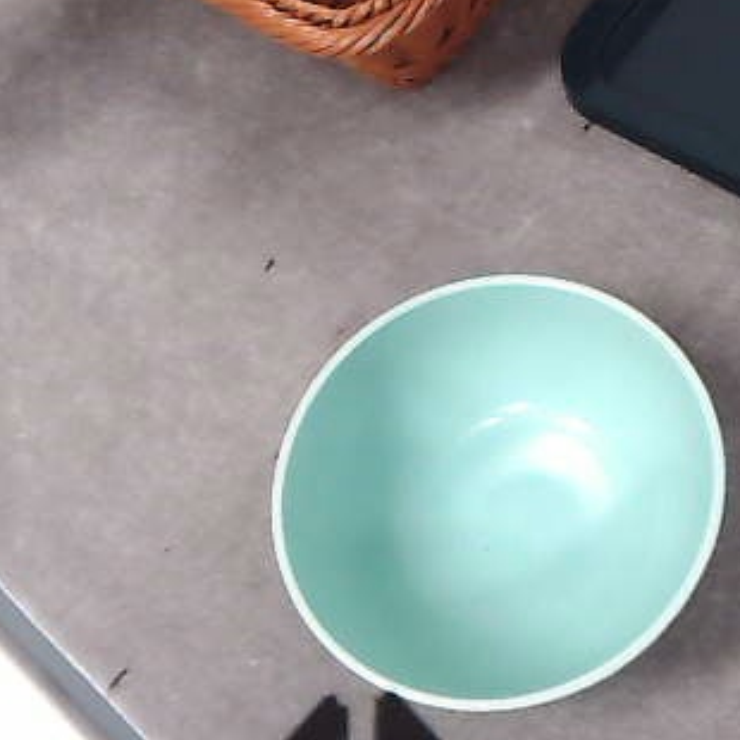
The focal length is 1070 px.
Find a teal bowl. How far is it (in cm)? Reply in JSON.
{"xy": [497, 481], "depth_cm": 32.9}
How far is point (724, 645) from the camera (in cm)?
29.9
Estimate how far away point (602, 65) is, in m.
0.37
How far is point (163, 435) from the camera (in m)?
0.39
